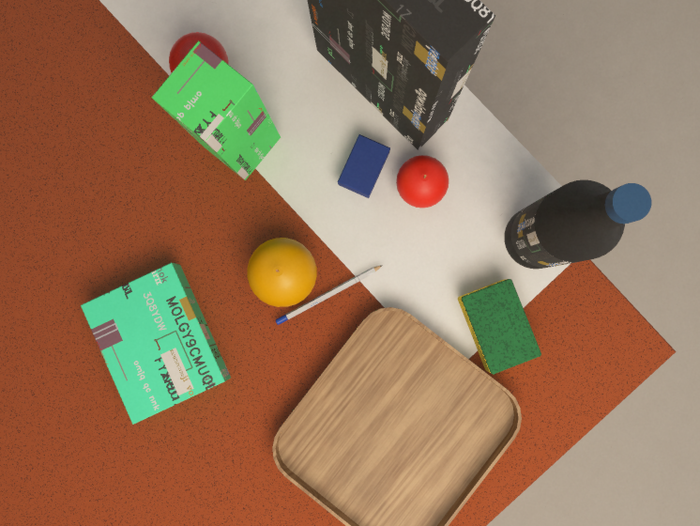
**Question:** Of the box at <401, 45> and the block at <363, 166>, is the latter farther from the camera?
**Answer:** Yes

**Question:** Which one's further back, the sponge at <499, 326> or the bottle at <574, 224>?
**Answer:** The sponge

**Question:** Please tell me the depth of the spot at <192, 509> as seen from the camera.
**Answer:** 82.2 cm

**Question:** Work out how far the spot at <178, 299> is from the camera's viewpoint.
**Answer:** 79.7 cm

**Question:** Estimate the camera's range to the spot at <325, 50>.
**Answer:** 81.3 cm

